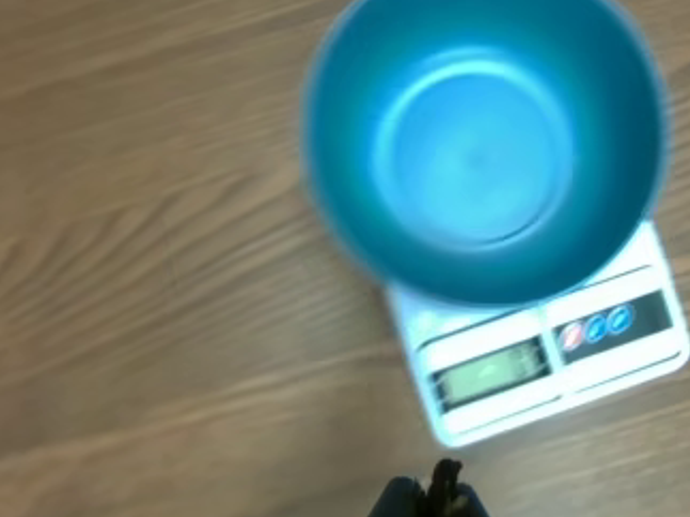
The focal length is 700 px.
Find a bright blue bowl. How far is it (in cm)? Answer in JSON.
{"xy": [485, 110], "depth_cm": 38.5}
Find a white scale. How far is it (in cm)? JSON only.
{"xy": [509, 366], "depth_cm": 39.0}
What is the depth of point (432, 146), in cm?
38.3
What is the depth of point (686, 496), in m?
0.402
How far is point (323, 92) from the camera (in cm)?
32.2
